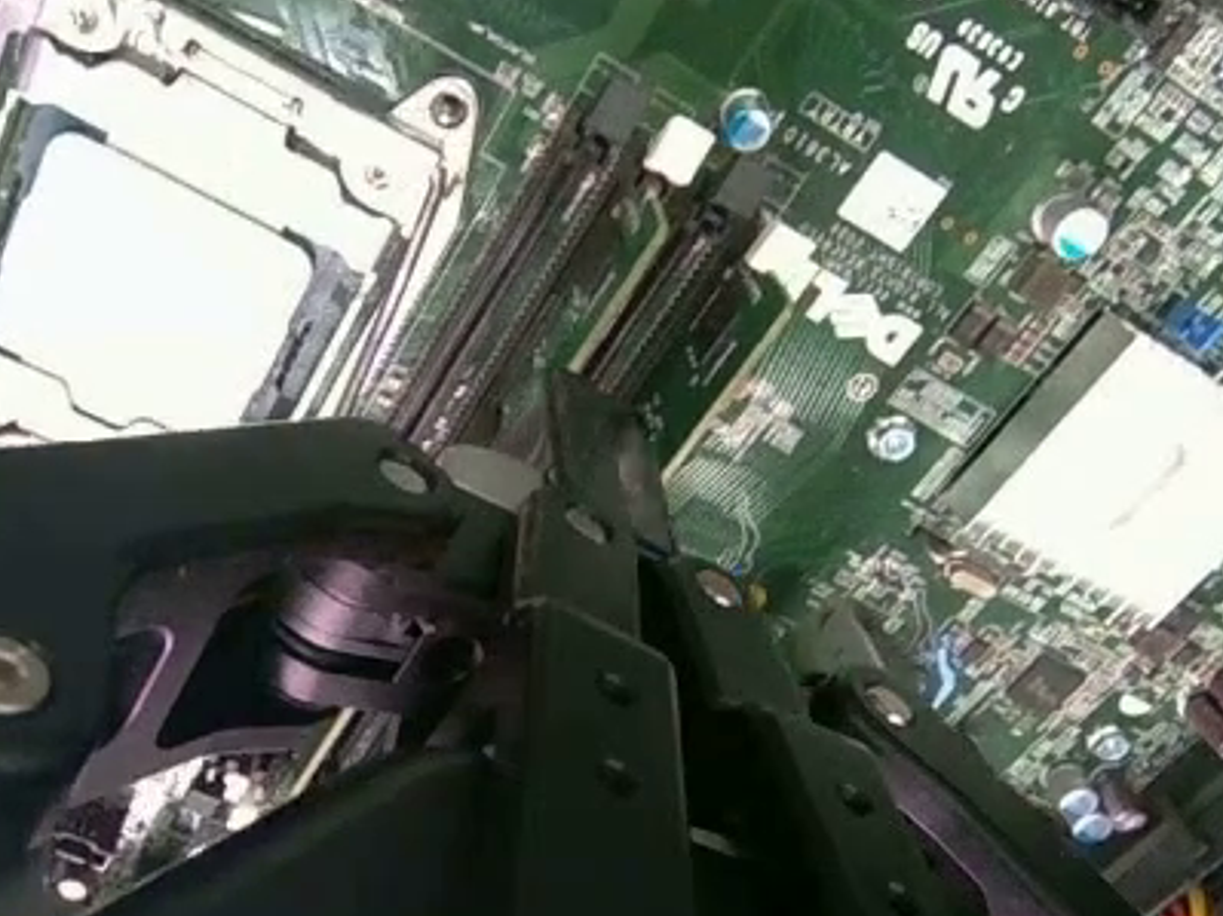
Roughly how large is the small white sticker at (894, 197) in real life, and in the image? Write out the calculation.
Real span ≈ 1.1 cm
Endpoints: (871, 234), (913, 170)
Span in the image = √((913 - 871)² + (234 - 170)²) = 77 px
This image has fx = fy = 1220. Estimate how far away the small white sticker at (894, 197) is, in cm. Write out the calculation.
Distance = focal length × real span / span in the image = 1220 × 1.1 / 77 = 17.4 cm
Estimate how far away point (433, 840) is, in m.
0.08
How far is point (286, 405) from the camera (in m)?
0.20
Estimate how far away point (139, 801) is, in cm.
25.7
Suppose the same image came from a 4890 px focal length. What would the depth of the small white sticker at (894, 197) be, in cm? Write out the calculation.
Distance = focal length × real span / span in the image = 4890 × 1.1 / 77 = 69.9 cm
